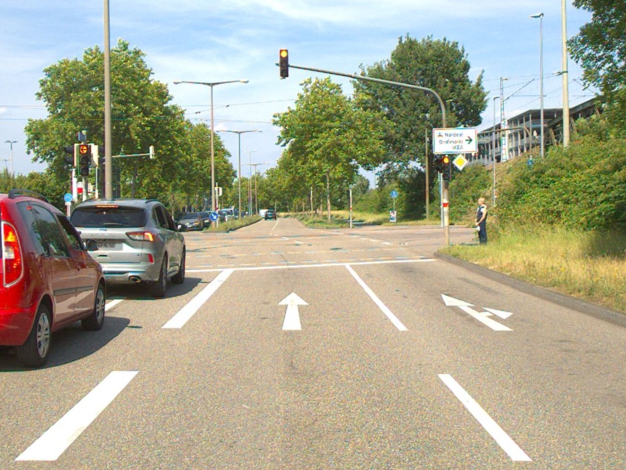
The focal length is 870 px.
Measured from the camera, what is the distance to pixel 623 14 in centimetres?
1762

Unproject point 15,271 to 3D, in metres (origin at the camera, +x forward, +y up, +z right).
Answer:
(7.98, -0.32, -2.71)

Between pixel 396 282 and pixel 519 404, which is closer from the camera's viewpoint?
pixel 519 404

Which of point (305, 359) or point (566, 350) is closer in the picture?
point (305, 359)

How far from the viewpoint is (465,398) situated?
7.13 m

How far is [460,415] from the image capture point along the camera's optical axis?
21.8 feet

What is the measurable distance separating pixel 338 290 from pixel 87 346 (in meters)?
7.58

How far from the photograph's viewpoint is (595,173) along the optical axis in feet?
96.2

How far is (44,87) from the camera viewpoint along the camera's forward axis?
2513 inches

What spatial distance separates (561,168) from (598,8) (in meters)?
18.0

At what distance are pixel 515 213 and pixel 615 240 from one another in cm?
1031

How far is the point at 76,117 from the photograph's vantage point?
63265 millimetres

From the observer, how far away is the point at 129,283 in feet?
48.4

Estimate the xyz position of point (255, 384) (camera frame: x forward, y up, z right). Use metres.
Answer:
(7.63, -1.23, -0.50)

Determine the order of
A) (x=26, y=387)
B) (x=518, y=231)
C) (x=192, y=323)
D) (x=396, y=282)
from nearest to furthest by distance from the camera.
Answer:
(x=26, y=387) < (x=192, y=323) < (x=396, y=282) < (x=518, y=231)

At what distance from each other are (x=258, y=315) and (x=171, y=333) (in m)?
2.22

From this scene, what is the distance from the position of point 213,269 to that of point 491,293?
7.88 metres

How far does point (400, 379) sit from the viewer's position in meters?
8.04

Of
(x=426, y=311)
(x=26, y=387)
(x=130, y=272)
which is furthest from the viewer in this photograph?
(x=130, y=272)

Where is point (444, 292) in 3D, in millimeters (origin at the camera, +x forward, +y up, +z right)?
(16518, -1027, 2476)

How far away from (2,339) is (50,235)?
40.9 inches

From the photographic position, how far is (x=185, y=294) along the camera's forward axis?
15692 millimetres

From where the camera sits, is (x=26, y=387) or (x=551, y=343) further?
(x=551, y=343)
